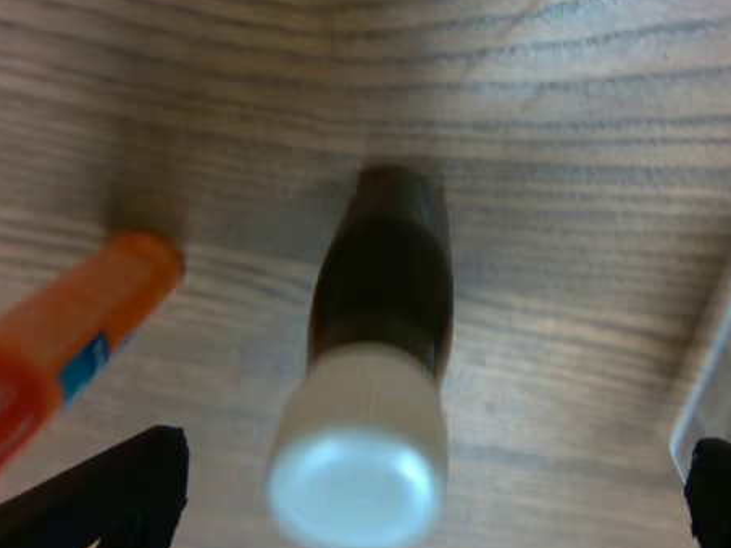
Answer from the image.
Prompt: For a robot that picked up the dark bottle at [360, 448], which way would it carry it to reach the orange tube, left or right in the frame?
Response: Left

Prompt: Moving forward 1 cm, would the gripper's fingertips stop short of the orange tube? Write 1 for yes and 0 for no.
Response: 1

Prompt: To end up at the dark bottle, does the orange tube have to move farther from the camera or closer to it?
Response: Closer

